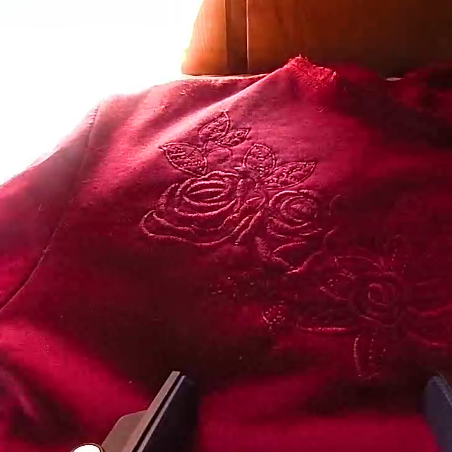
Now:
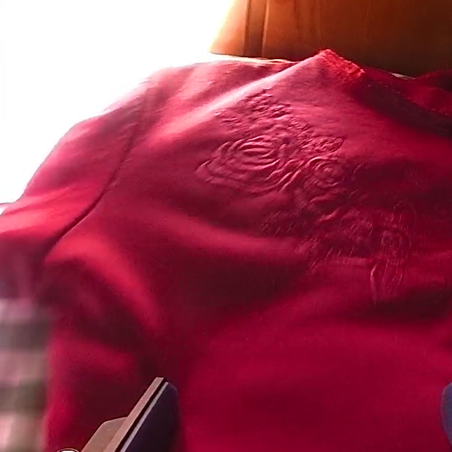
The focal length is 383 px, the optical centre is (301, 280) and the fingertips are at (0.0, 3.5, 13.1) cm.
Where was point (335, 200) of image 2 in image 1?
[306, 245]
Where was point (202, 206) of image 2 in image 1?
[146, 269]
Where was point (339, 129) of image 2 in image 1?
[310, 151]
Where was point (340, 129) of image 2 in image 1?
[312, 151]
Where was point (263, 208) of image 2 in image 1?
[217, 266]
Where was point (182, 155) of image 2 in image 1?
[124, 206]
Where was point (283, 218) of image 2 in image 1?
[242, 277]
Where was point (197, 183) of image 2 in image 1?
[140, 240]
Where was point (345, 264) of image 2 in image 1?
[322, 331]
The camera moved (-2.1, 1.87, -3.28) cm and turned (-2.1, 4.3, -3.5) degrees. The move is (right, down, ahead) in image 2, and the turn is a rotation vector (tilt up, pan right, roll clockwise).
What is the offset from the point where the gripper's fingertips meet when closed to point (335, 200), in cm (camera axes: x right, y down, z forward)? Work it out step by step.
Same point in image 1: (306, 245)
Lens distortion: small
Without the rotation = (306, 245) rotated by (2.1, -4.3, 3.5) degrees = (280, 230)
Parallax in x = 280 - 335 = -55 px
Pixels from centre = 280 - 301 = -21 px
Depth = (focal length · move right - pixels from centre · move ahead) / parallax = (383 · (-2.1) - (-21) · (-3.28)) / (-55) = (-804.3 - 68.88) / (-55) = -873.18 / (-55) = 15.9 cm
Right of the camera = (x - centre x) · depth / focal length = (335 - 301) · 15.9 / 383 = 1.4 cm
Down from the camera = (y - centre y) · depth / focal length = (200 - 280) · 15.9 / 383 = -3.3 cm
Offset = (right, down, depth) - fingertips = (1.4, -3.3, 15.9) - (0.0, 3.5, 13.1) = (1.4, -6.8, 2.8) cm
Between the fingers? no
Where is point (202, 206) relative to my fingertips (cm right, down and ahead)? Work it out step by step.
Same point in image 1: (146, 269)
Lens distortion: significant, but it mostly cancels in the depth
Without the rotation = (146, 269) rotated by (2.1, -4.3, 3.5) degrees = (113, 244)
Parallax in x = 113 - 202 = -89 px
Pixels from centre = 113 - 301 = -188 px
Depth = (focal length · move right - pixels from centre · move ahead) / parallax = (383 · (-2.1) - (-188) · (-3.28)) / (-89) = (-804.3 - 616.64) / (-89) = -1420.94 / (-89) = 16.0 cm
Right of the camera ≈ -4.3 cm
Down from the camera ≈ -3.2 cm
Offset = (right, down, depth) - fingertips = (-4.3, -3.2, 16.0) - (0.0, 3.5, 13.1) = (-4.3, -6.7, 2.9) cm
Between the fingers? no
